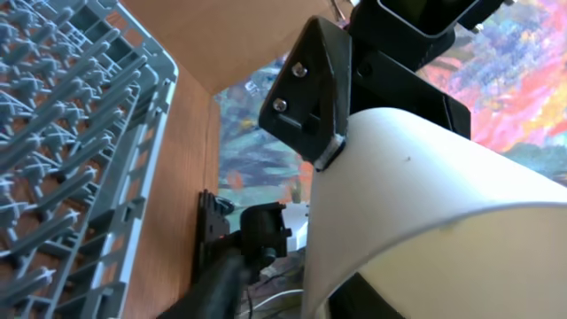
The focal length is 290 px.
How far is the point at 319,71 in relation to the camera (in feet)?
0.402

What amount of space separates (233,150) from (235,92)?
22.3cm

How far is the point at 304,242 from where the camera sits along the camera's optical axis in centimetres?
43.9

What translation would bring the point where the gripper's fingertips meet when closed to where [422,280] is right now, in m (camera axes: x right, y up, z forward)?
(0.053, -0.012, 0.013)

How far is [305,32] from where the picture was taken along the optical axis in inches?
5.39

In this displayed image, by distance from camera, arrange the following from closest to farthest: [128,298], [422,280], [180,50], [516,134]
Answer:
1. [422,280]
2. [128,298]
3. [180,50]
4. [516,134]

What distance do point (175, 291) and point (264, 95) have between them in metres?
0.643

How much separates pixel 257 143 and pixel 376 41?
88.6 centimetres

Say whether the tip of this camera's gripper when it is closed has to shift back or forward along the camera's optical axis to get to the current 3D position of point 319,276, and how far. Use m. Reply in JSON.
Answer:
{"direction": "back", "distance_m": 0.031}

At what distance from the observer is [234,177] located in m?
1.111

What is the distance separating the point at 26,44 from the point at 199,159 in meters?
0.356

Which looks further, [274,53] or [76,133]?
[274,53]

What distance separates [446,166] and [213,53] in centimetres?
82.6

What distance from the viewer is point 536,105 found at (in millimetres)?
1140

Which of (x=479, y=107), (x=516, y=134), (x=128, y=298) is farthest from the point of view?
(x=516, y=134)

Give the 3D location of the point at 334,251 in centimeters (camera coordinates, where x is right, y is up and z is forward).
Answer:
(1.1, -2.0, 6.3)

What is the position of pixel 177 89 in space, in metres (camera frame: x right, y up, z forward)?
(-0.262, 0.175, 0.705)

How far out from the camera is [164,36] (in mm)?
748

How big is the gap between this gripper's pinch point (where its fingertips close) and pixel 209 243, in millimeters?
429

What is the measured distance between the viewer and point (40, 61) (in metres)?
0.366

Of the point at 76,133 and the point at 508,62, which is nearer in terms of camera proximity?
the point at 76,133

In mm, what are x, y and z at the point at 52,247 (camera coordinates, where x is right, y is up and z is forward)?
(-233, -88, 286)

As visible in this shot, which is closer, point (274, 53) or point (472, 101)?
point (274, 53)

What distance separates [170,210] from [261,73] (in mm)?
530

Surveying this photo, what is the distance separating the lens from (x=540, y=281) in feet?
0.289

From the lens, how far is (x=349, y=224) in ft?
0.214

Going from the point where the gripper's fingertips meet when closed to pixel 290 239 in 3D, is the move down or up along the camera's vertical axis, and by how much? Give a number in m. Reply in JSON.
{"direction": "down", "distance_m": 0.083}
